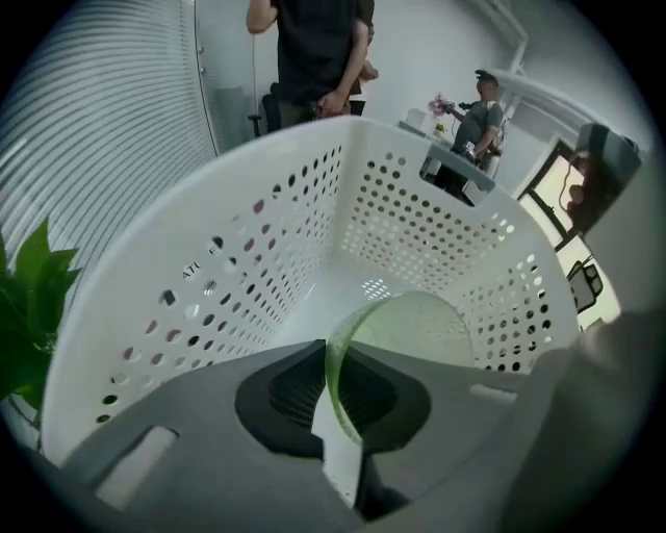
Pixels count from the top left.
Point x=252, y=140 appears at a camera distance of 45.0 in.
